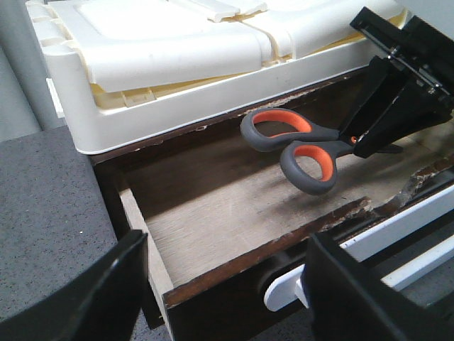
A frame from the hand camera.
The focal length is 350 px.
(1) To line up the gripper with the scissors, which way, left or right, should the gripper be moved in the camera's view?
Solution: right
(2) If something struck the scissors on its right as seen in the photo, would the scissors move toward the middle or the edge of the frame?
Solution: the middle
